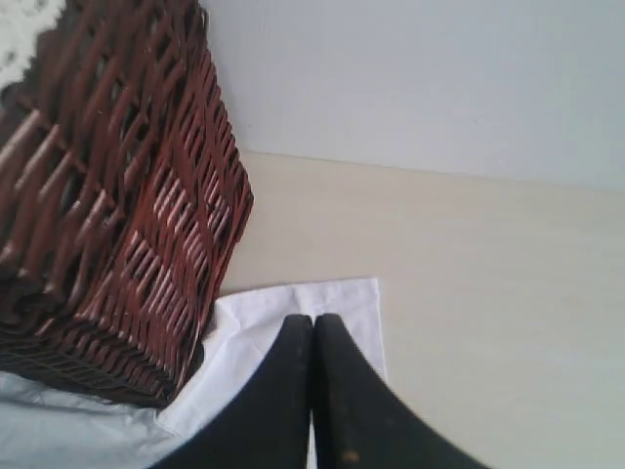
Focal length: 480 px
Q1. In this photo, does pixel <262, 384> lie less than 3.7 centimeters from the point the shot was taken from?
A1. no

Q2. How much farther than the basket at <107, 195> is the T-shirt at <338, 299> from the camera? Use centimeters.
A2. 20.5

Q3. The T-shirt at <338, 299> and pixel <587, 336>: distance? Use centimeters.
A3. 21.2

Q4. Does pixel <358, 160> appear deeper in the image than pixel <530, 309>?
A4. yes

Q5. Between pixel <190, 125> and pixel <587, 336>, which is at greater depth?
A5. pixel <587, 336>

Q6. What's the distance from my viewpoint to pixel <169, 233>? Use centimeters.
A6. 30.8

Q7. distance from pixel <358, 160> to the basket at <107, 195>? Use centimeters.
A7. 31.2

